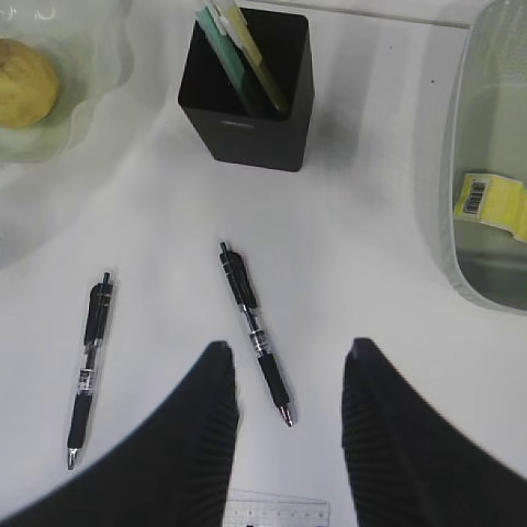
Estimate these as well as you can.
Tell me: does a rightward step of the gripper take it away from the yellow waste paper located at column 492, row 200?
Nope
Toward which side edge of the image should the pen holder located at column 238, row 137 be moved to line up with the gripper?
right
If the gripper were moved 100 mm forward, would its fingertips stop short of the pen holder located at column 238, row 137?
Yep
